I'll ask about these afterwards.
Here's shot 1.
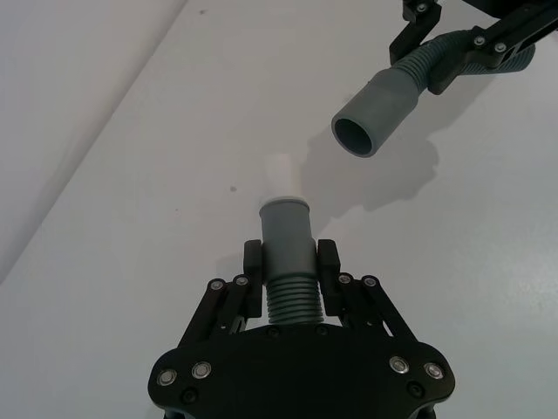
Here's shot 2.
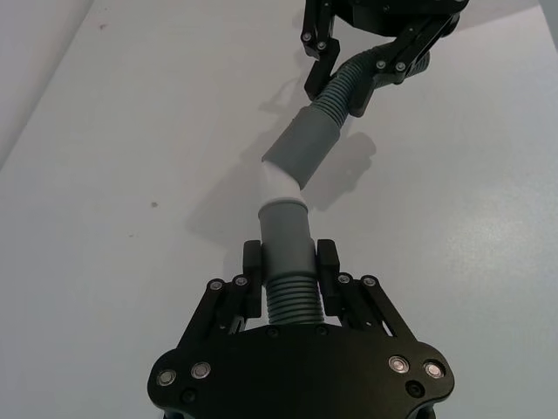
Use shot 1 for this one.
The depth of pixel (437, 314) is 22.1 cm.
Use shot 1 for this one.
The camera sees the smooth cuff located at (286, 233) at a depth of 15.3 cm.
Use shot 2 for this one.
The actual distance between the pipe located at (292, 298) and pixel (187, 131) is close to 20.3 cm.
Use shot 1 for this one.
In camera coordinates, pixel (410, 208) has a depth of 26.4 cm.
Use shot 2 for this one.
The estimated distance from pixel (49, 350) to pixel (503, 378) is 25.3 cm.
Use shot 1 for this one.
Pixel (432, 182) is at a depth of 27.7 cm.
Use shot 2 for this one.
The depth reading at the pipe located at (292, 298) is 13.8 cm.
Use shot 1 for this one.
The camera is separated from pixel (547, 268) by 23.3 cm.
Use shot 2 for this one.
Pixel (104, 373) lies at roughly 18.6 cm from the camera.
